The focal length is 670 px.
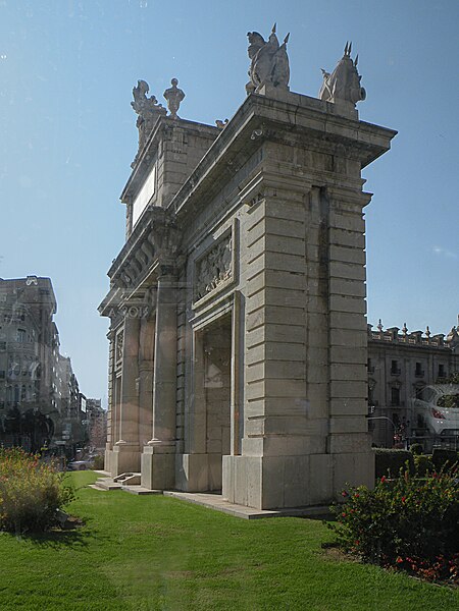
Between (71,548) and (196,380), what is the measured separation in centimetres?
939

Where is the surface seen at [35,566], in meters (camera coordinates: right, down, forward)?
(-2.46, 3.32, 8.47)

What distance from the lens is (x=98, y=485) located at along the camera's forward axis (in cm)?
2292

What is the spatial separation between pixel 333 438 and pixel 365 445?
91 cm

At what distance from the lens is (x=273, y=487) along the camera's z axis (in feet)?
41.6

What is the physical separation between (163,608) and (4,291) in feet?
103

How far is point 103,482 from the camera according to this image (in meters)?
23.7

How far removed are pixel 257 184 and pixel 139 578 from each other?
8.64 m

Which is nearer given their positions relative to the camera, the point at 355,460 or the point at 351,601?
the point at 351,601

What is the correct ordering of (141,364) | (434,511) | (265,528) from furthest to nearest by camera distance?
(141,364) → (265,528) → (434,511)

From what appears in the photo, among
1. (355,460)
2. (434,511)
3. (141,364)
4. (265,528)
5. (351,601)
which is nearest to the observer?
(351,601)

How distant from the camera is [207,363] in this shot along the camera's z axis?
62.4ft

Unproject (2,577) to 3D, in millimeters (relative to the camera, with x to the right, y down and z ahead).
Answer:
(-2703, 3249, 7957)

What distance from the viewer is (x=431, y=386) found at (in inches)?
2675

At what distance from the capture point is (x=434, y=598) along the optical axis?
7027 mm

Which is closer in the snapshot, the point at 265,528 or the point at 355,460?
the point at 265,528

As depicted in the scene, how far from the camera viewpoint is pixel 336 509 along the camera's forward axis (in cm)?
987

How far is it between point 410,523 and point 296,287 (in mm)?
6382

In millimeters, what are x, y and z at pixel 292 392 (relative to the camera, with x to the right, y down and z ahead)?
(1259, 1750, 13406)

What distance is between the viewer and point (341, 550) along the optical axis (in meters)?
8.97

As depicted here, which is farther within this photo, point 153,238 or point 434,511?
point 153,238

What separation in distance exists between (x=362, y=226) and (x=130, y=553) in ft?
29.0

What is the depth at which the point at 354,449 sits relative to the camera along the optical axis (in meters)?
13.8
